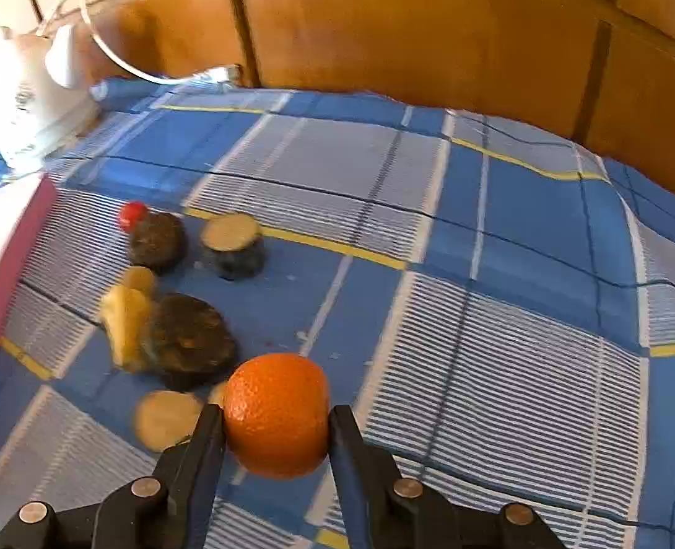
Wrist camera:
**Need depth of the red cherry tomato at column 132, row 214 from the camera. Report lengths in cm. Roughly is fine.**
roughly 24 cm

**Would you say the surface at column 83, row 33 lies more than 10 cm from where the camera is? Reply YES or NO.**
YES

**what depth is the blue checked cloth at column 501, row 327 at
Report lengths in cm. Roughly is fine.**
roughly 20 cm

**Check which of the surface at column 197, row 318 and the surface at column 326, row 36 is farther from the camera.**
the surface at column 326, row 36

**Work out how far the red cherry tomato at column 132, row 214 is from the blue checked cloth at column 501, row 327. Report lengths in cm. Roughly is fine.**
roughly 25 cm

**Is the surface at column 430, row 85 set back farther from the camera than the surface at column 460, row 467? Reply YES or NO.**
YES

